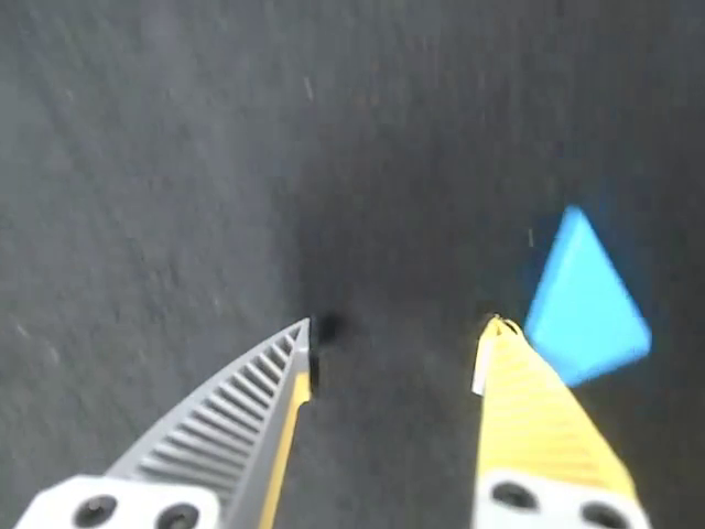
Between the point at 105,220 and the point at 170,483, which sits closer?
the point at 170,483

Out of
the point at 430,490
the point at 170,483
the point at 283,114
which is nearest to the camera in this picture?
the point at 170,483

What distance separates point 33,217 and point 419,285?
86mm

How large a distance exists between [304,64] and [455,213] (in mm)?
41

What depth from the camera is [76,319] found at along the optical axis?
117 millimetres

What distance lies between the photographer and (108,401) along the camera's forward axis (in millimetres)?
123

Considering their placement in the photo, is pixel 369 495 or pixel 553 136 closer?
pixel 553 136

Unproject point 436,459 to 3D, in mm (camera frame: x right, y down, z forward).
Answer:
(23, 47, 119)

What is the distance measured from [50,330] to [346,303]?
71 millimetres

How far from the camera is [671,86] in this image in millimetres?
90

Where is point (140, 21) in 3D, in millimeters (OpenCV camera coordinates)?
(-38, -45, 96)

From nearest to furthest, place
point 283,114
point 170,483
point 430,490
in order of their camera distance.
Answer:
point 170,483 < point 283,114 < point 430,490

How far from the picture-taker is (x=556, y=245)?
10.1 centimetres

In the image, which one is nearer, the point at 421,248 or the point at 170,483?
the point at 170,483

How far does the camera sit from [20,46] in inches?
3.94

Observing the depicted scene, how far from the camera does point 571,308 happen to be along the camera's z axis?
0.105m

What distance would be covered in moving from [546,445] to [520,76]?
0.213ft

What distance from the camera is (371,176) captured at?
0.100m

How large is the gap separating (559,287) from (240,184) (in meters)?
0.069

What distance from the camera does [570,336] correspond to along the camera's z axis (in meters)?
0.107

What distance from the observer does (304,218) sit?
104 millimetres

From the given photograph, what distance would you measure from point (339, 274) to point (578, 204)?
49 millimetres

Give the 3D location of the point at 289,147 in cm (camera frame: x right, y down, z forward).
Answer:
(-1.0, -2.2, 10.0)
